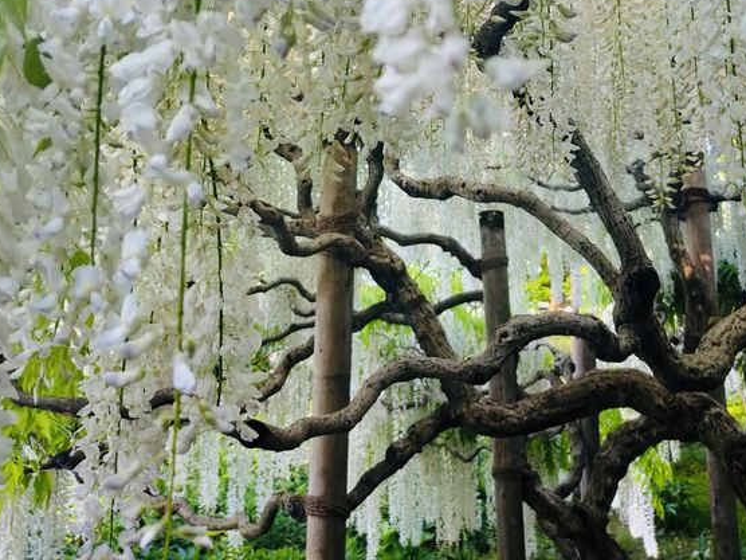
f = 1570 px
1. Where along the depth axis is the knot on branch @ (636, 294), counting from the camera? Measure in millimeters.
~4853 millimeters.
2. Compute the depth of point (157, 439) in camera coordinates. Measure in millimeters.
~3796 millimeters.
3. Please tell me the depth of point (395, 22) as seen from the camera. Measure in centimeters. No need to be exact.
~276 centimeters.
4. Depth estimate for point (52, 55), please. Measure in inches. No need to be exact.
~127 inches.
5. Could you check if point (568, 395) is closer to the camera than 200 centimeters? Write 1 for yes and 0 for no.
0
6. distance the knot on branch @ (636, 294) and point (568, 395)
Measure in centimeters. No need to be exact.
~40 centimeters.
